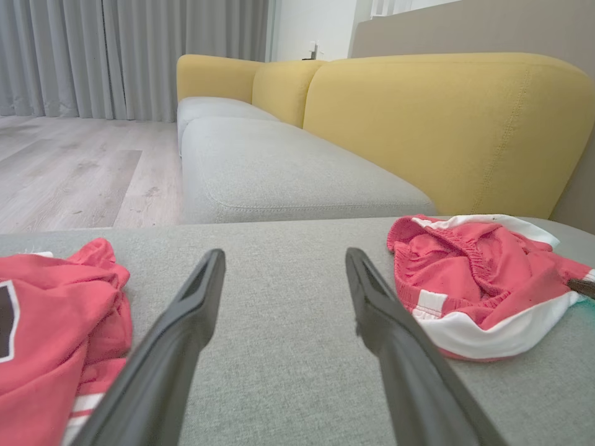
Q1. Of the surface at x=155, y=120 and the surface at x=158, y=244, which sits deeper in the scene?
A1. The surface at x=155, y=120

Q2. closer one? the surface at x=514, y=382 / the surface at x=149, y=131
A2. The surface at x=514, y=382

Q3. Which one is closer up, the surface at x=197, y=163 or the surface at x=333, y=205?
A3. The surface at x=333, y=205

